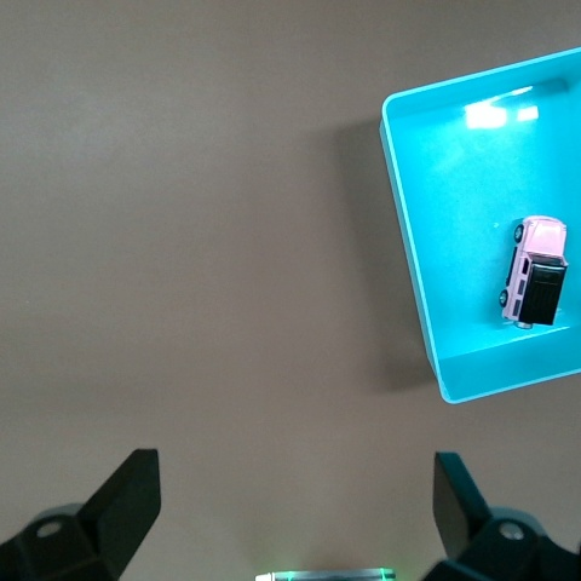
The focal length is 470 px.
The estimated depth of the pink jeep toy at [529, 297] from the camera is 0.532 meters.
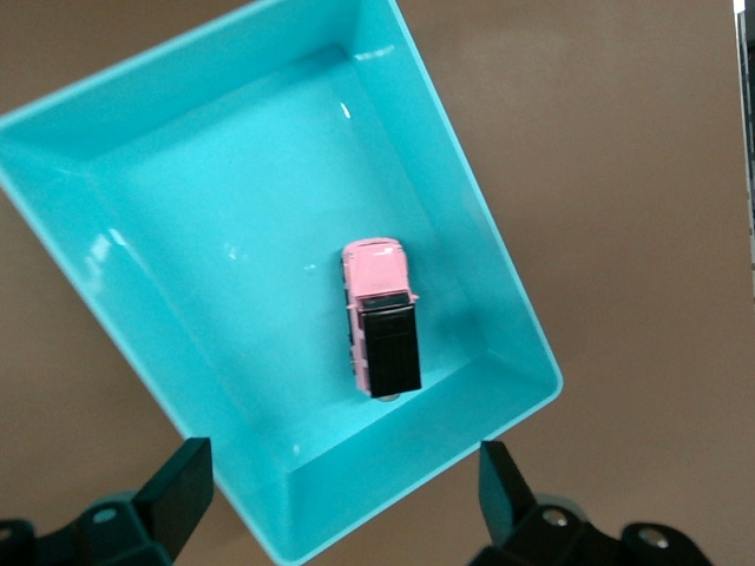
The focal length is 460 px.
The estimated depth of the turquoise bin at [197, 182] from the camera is 0.352 meters.
